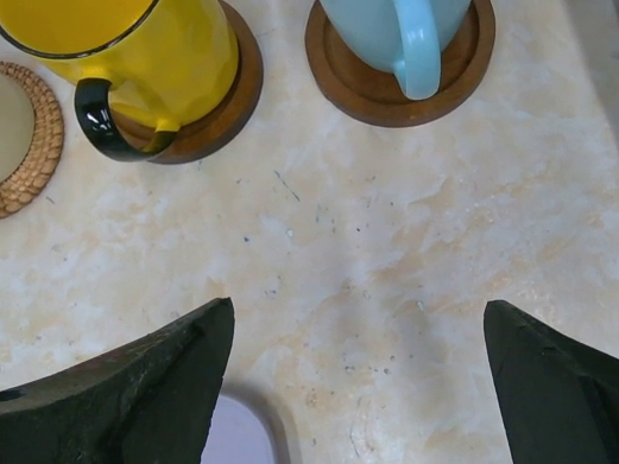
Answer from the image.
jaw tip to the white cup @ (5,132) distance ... 260 mm
